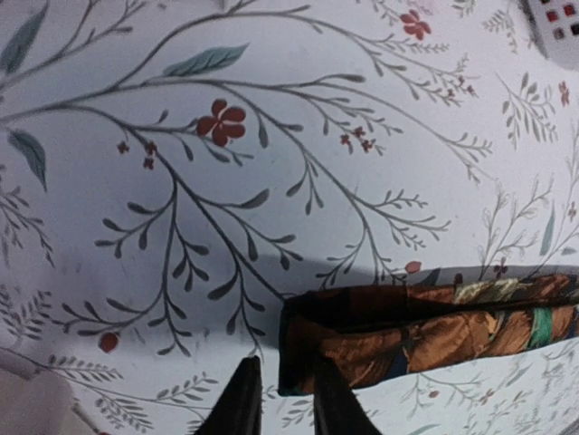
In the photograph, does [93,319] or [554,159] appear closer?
[93,319]

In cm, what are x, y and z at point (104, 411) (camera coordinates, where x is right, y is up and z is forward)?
(-8.3, -9.1, 10.4)

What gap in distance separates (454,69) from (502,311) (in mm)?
119

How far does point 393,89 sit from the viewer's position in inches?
4.25

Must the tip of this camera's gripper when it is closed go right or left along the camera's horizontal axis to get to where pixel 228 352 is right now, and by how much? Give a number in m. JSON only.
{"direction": "left", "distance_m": 0.023}

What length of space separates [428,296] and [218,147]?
0.10m

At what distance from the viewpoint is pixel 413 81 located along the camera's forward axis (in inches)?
4.30

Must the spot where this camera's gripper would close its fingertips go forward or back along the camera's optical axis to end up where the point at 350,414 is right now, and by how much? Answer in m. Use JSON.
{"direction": "back", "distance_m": 0.033}

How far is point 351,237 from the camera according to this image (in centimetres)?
11.4

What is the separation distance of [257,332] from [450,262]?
0.297 ft

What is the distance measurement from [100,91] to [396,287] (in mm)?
133

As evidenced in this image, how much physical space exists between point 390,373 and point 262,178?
0.09 metres

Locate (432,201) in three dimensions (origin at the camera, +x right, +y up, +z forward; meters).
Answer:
(0.061, 0.005, 0.119)

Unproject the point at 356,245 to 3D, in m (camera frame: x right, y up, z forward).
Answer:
(0.027, -0.012, 0.115)

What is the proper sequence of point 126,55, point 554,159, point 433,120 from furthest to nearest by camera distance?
point 554,159, point 433,120, point 126,55

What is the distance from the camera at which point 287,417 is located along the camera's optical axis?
0.12 m

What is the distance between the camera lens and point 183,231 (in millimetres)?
100

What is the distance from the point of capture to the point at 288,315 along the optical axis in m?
0.11

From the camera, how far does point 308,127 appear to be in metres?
0.10

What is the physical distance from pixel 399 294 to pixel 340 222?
3.9 centimetres

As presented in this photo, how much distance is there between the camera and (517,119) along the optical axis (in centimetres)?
12.4

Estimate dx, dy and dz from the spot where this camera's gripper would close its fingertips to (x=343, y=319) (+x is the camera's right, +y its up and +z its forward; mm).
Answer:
(21, 11, 18)

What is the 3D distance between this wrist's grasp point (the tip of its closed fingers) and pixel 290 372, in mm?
2

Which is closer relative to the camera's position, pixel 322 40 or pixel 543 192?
pixel 322 40

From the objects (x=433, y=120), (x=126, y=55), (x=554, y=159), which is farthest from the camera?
(x=554, y=159)

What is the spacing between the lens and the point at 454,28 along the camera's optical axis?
0.359 ft
